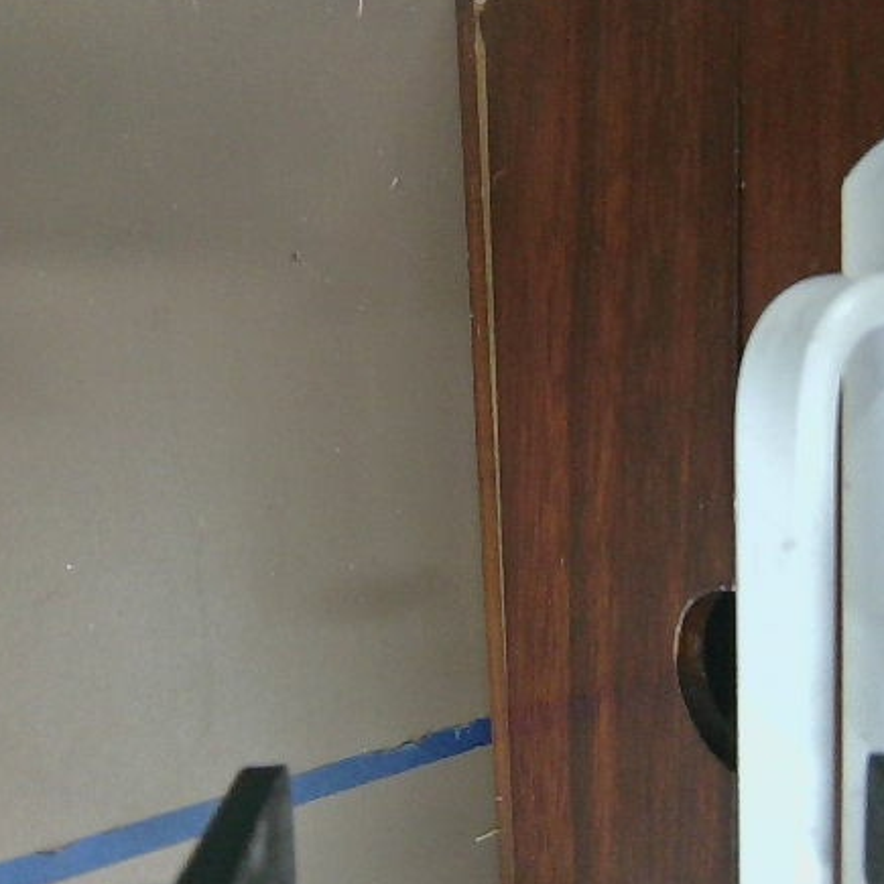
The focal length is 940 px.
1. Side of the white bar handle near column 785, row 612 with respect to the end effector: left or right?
right
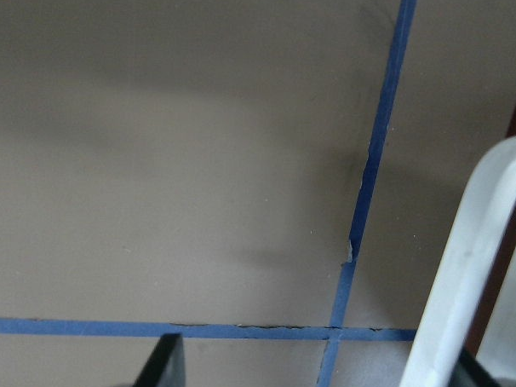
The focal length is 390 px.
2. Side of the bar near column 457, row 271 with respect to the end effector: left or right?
right
